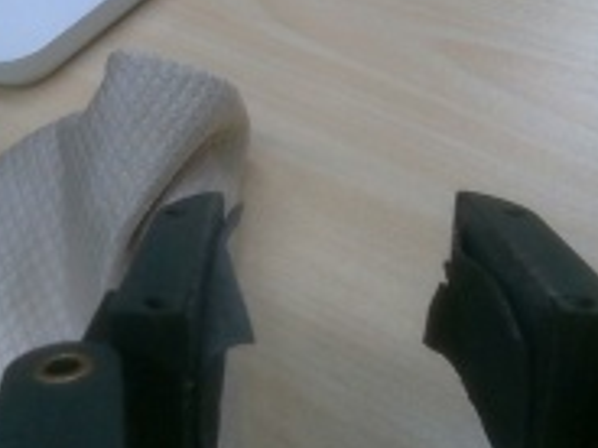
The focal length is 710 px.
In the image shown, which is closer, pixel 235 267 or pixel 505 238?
pixel 505 238

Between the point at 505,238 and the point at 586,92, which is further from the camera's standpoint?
the point at 586,92

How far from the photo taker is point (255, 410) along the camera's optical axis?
0.14m

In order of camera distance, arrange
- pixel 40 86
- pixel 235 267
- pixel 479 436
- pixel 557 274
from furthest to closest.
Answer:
pixel 40 86 > pixel 235 267 > pixel 479 436 > pixel 557 274

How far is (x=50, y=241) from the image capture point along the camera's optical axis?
156mm

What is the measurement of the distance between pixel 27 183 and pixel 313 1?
0.12 m

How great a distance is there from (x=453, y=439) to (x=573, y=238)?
0.192 feet

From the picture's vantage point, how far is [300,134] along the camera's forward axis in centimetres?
19.6

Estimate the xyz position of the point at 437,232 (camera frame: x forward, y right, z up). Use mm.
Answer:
(171, 33, -2)

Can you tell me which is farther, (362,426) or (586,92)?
(586,92)

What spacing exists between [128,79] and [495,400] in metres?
0.10

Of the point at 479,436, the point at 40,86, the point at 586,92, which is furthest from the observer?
the point at 40,86

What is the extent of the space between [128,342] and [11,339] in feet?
0.29

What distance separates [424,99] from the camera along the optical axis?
201 millimetres

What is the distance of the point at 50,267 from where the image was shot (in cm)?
15.5

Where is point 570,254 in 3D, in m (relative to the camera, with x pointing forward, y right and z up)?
(0.082, 0.031, -0.003)

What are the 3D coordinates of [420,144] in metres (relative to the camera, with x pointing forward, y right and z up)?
(0.190, 0.033, 0.021)

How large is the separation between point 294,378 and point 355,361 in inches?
0.53

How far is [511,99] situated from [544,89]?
0.40 inches

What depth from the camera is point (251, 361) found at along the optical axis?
152 millimetres

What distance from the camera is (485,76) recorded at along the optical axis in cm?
20.6

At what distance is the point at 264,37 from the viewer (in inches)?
8.92

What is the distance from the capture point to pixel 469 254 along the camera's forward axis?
93mm
